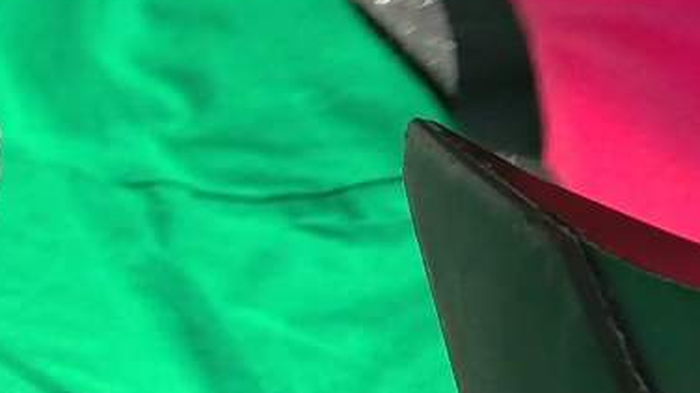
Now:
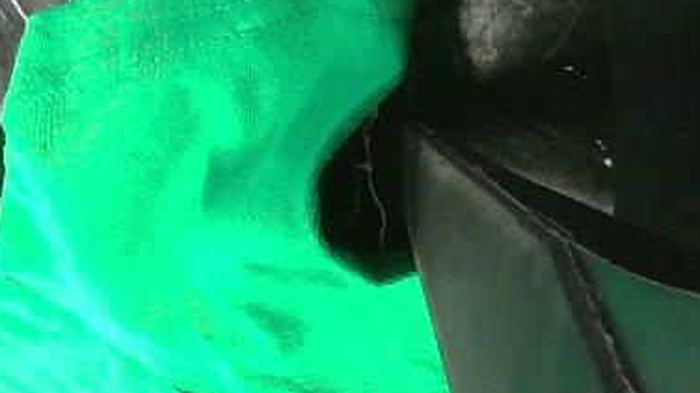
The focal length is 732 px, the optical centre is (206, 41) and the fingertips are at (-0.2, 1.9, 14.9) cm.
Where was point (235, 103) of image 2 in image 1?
out of view
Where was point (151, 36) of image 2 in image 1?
out of view
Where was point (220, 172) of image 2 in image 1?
out of view
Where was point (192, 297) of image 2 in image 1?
[115, 84]
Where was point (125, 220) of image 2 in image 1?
[50, 25]
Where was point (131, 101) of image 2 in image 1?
out of view
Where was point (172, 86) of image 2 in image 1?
out of view
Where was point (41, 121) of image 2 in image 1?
out of view
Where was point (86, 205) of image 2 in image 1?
[17, 14]
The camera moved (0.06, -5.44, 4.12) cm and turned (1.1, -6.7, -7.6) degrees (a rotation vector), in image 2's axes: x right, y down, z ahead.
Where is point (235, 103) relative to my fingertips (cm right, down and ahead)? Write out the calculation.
Same point in image 1: out of view, so can't triangulate
Depth by eye ≈ 16.1 cm
Right of the camera = (x - centre x) * depth / focal length = (235 - 206) * 16.1 / 732 = 0.6 cm
Down from the camera = (y - centre y) * depth / focal length = (103 - 41) * 16.1 / 732 = 1.4 cm
Offset = (right, down, depth) - fingertips = (0.6, 1.4, 16.1) - (-0.2, 1.9, 14.9) = (0.8, -0.5, 1.2) cm
Between the fingers? maybe
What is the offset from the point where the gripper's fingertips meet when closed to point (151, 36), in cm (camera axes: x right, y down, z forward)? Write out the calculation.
Same point in image 1: out of view, so can't triangulate
Depth by eye ≈ 16.9 cm
Right of the camera = (x - centre x) * depth / focal length = (151 - 206) * 16.9 / 732 = -1.3 cm
Down from the camera = (y - centre y) * depth / focal length = (36 - 41) * 16.9 / 732 = -0.1 cm
Offset = (right, down, depth) - fingertips = (-1.3, -0.1, 16.9) - (-0.2, 1.9, 14.9) = (-1.1, -2.0, 2.0) cm
Between the fingers? no
